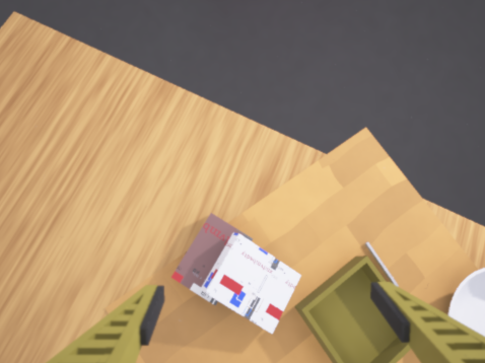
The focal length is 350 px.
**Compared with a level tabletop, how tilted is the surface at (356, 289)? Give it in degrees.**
0 degrees.

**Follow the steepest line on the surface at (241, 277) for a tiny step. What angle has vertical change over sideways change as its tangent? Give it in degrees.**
15 degrees.

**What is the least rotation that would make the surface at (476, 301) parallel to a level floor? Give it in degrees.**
1 degree.

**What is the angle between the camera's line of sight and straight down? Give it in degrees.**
15 degrees.

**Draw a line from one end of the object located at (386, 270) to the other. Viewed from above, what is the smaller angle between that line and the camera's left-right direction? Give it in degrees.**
57 degrees.

